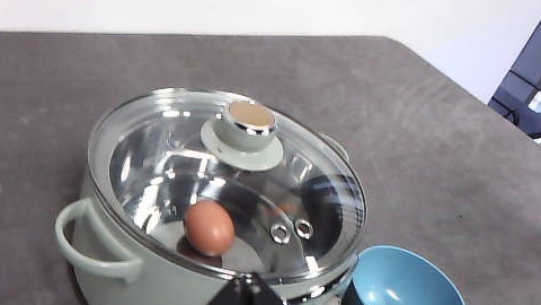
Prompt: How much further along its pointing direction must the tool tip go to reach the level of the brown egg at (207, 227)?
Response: about 31.3 cm

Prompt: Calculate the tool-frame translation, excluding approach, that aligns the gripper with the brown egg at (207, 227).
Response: left 3.5 cm; down 12.9 cm

